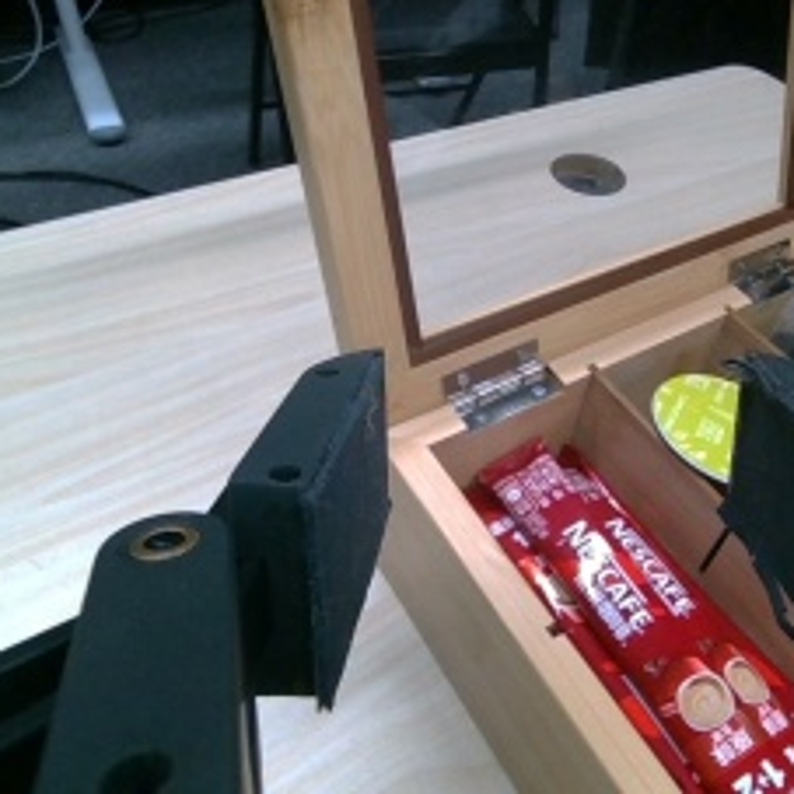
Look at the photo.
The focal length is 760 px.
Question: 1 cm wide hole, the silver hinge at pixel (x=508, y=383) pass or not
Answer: nope

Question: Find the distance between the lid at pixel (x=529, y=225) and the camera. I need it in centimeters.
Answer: 25.2 cm

